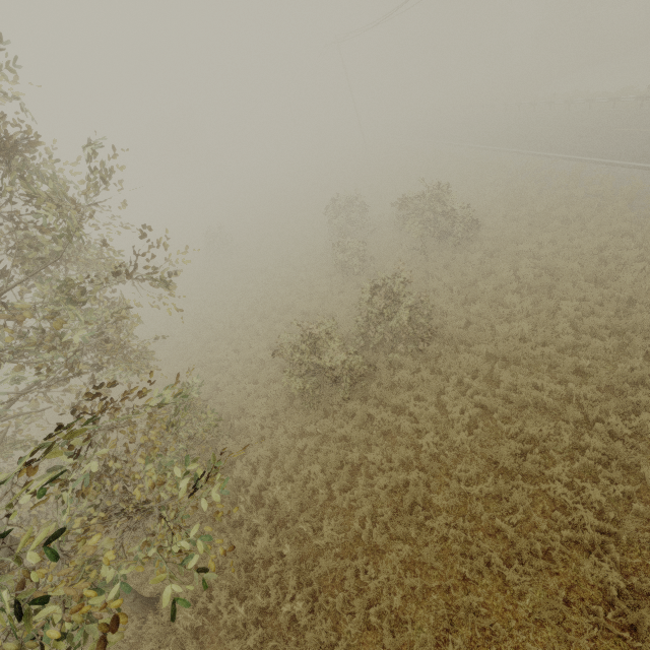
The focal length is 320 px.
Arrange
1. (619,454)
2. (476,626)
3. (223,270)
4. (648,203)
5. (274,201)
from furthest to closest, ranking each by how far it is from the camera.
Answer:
(274,201)
(223,270)
(648,203)
(619,454)
(476,626)

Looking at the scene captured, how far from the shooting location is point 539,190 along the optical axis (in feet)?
60.5

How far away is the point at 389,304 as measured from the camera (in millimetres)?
11148

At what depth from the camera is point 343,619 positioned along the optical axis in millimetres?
6984

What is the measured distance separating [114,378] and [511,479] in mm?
9506

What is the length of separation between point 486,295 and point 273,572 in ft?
36.9

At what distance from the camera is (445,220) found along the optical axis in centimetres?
1606

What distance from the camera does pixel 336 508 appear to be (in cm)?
879

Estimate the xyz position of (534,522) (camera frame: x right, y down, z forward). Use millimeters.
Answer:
(4590, 4324, 7113)

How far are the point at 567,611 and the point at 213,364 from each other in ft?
47.3

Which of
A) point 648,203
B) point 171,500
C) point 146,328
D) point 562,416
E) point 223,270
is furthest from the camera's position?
point 223,270

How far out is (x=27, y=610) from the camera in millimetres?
1800

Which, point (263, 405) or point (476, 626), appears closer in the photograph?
point (476, 626)

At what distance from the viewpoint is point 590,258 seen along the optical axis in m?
12.4

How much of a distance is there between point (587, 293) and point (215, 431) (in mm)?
13460

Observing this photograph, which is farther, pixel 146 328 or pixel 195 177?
pixel 195 177

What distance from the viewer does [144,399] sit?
15648 mm

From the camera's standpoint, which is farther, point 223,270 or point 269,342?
point 223,270
